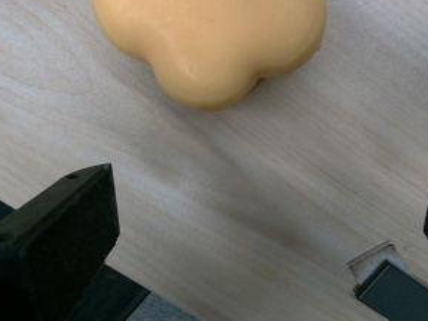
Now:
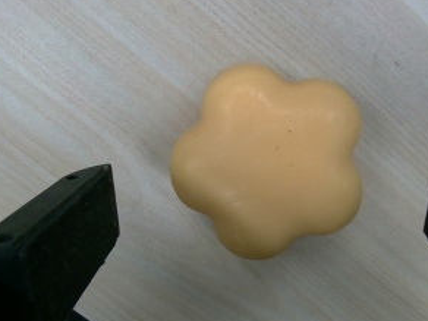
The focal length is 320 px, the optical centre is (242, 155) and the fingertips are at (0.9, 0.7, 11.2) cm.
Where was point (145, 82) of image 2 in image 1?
out of view
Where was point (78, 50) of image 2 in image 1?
out of view
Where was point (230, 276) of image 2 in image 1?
[204, 168]
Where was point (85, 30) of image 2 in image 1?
out of view
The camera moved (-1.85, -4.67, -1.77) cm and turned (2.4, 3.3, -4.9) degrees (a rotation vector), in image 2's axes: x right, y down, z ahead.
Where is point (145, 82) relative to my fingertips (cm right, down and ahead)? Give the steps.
In image 1: out of view, so can't triangulate
Depth ≈ 12.9 cm
Right of the camera = (x - centre x) · depth / focal length = (145 - 242) · 12.9 / 320 = -3.9 cm
Down from the camera = (y - centre y) · depth / focal length = (82 - 155) · 12.9 / 320 = -2.9 cm
From the fingertips = (right, down, depth) - fingertips = (-3.9, -2.9, 12.9) - (0.9, 0.7, 11.2) = (-4.8, -3.6, 1.7) cm
Between the fingers? no
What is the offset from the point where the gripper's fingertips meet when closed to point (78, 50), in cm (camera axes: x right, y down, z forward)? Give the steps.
In image 1: out of view, so can't triangulate
Depth ≈ 12.6 cm
Right of the camera = (x - centre x) · depth / focal length = (78 - 242) · 12.6 / 320 = -6.5 cm
Down from the camera = (y - centre y) · depth / focal length = (50 - 155) · 12.6 / 320 = -4.1 cm
From the fingertips = (right, down, depth) - fingertips = (-6.5, -4.1, 12.6) - (0.9, 0.7, 11.2) = (-7.4, -4.8, 1.4) cm
Between the fingers? no
